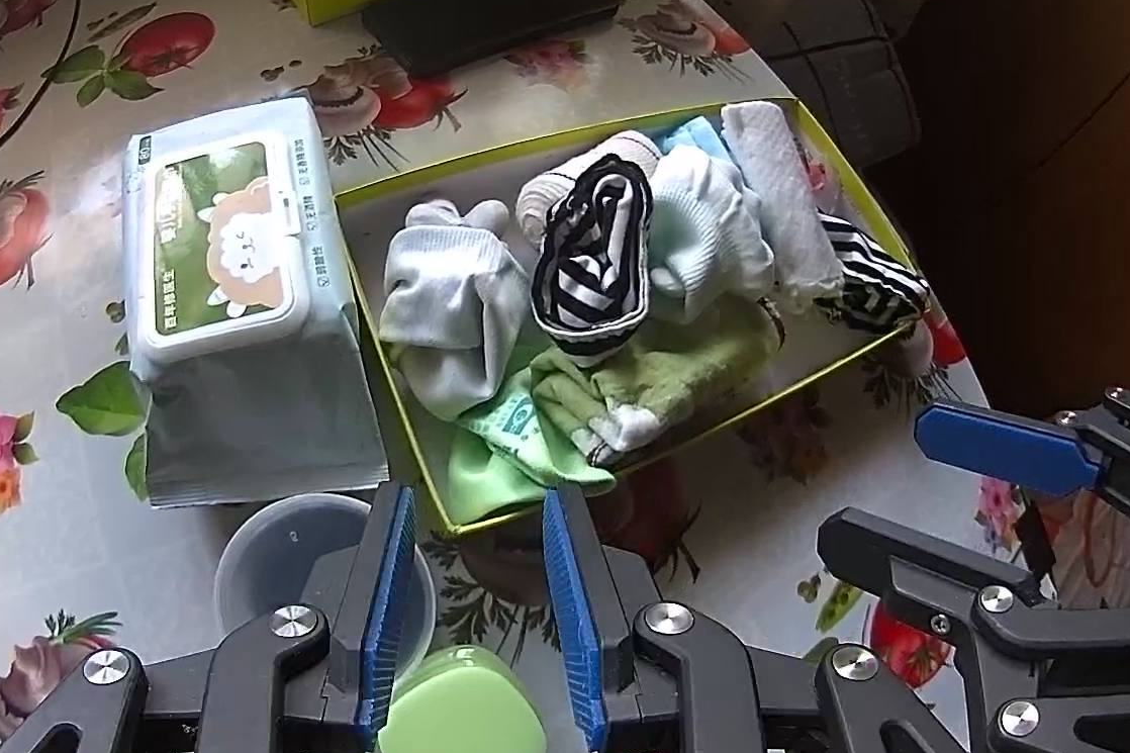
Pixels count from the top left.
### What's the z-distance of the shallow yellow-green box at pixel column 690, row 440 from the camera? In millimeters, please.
233 millimeters or so.

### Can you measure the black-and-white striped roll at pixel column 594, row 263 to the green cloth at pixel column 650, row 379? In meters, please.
Approximately 0.047 meters.

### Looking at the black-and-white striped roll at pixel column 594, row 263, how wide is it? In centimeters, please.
Just about 4.0 centimeters.

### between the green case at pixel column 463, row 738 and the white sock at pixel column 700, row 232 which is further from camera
The white sock.

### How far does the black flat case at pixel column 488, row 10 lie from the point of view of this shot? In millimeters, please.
360 millimeters.

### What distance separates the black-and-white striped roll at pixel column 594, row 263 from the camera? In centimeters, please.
22.2 centimeters, roughly.

